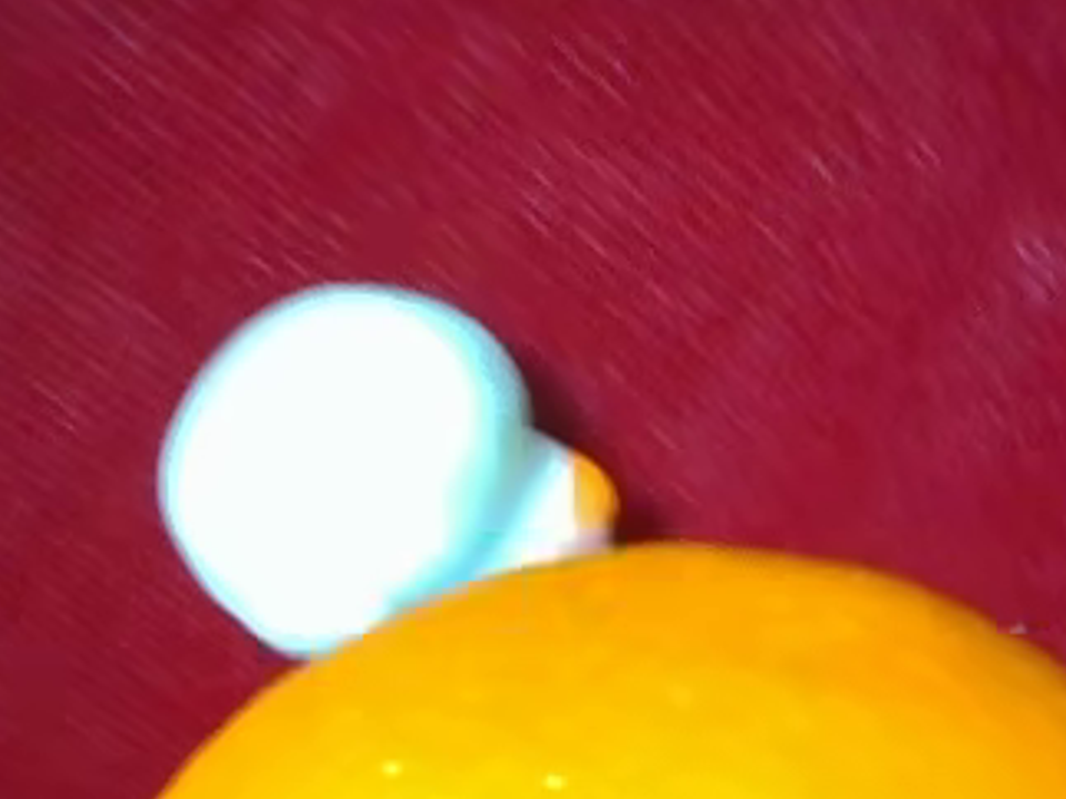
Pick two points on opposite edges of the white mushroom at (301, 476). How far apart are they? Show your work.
Physical size ≈ 4.8 cm
Endpoints: (165, 529), (526, 390)
Apparent size = √((526 - 165)² + (529 - 390)²) = 387 px
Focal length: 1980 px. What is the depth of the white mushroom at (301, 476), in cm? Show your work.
Depth = focal length · physical size / apparent size = 1980 · 4.8 / 387 = 24.6 cm
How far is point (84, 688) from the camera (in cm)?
27.8
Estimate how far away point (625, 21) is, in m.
0.241
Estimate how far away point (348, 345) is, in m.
0.231
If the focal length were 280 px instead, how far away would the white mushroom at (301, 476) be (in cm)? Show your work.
Depth = focal length · physical size / apparent size = 280 · 4.8 / 387 = 3.5 cm
